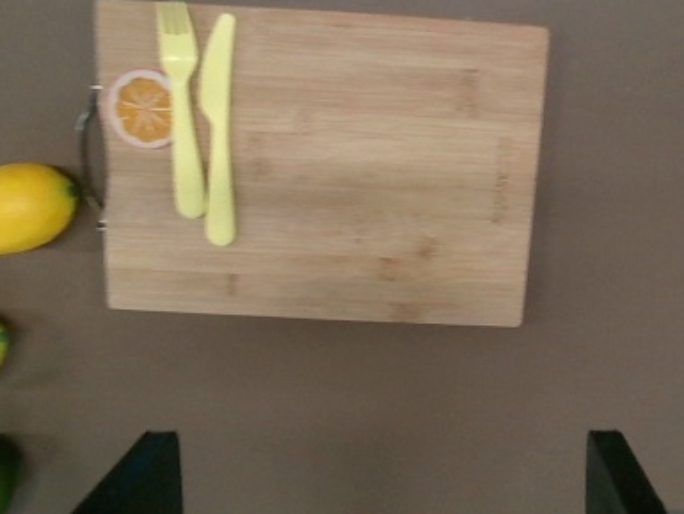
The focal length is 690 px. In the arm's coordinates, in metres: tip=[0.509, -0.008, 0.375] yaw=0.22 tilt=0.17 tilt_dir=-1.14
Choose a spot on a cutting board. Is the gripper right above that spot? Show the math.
Cutting board: at (384, 134)
Where the gripper would land: (396, 146)
Error right in the image ≈ -0.009 m
Error up in the image ≈ 0.010 m
Image right, in the arm's axes = (cos(yaw), sin(yaw)) = (cos(0.22), sin(0.22)) = (0.976, 0.218)
Image up, in the arm's axes = (-sin(yaw), cos(yaw)) = (-0.218, 0.976)
Move = error right · image right + error up · image up = -0.009 · (0.976, 0.218) + 0.010 · (-0.218, 0.976) = (-0.011, 0.008) m
New position = tip + move = (0.509, -0.008) + (-0.011, 0.008) = (0.498, 0.000) m
Distance to move = √((-0.011)² + 0.008²) = 0.014 m
Lined up (within 0.02 m)? 0.014 < 0.02, so yes
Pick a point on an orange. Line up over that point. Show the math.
Orange: at (141, 93)
Where the gripper would land: (396, 146)
Error right in the image ≈ -0.184 m
Error up in the image ≈ 0.046 m
Image right, in the arm's axes = (cos(yaw), sin(yaw)) = (cos(0.22), sin(0.22)) = (0.976, 0.218)
Image up, in the arm's axes = (-sin(yaw), cos(yaw)) = (-0.218, 0.976)
Move = error right · image right + error up · image up = -0.184 · (0.976, 0.218) + 0.046 · (-0.218, 0.976) = (-0.190, 0.005) m
New position = tip + move = (0.509, -0.008) + (-0.190, 0.005) = (0.319, -0.003) m
Distance to move = √((-0.190)² + 0.005²) = 0.190 m
Lined up before the move (within 0.02 m)? 0.190 ≥ 0.02, so no
